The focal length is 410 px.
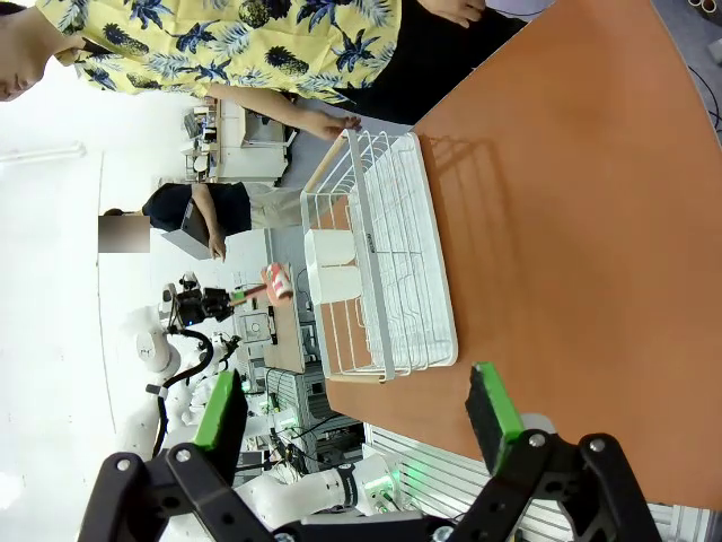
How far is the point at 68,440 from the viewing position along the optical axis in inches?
106.26

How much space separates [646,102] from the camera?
0.32 metres

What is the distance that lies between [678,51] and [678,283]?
0.23 metres

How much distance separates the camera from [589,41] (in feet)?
1.19

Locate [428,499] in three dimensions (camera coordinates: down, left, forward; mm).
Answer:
(550, -165, 909)

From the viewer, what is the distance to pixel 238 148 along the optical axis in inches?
141.50

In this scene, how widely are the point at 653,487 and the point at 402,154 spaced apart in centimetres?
68.4

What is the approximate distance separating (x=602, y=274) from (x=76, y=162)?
4.20 meters

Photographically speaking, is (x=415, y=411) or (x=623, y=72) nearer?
(x=623, y=72)

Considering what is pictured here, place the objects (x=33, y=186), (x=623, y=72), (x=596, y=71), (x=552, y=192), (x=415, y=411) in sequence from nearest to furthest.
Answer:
(x=623, y=72) < (x=596, y=71) < (x=552, y=192) < (x=415, y=411) < (x=33, y=186)

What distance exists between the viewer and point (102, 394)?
293.6 cm

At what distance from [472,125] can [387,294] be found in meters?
0.41

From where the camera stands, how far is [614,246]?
1.257 ft

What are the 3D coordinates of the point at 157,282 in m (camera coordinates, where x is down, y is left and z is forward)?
(0.034, 1.826, 3.341)

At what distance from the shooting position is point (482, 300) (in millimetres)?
600

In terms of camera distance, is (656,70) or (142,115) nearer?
(656,70)

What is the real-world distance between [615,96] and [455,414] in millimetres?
557

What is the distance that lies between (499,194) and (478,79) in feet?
0.60

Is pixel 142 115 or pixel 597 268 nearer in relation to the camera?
pixel 597 268

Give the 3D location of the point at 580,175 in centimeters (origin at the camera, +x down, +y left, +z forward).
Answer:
(-11.9, -25.3, 41.6)

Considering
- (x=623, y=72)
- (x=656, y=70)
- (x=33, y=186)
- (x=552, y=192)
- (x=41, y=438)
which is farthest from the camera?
(x=33, y=186)

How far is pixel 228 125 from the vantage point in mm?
3486

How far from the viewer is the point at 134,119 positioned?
10.337ft
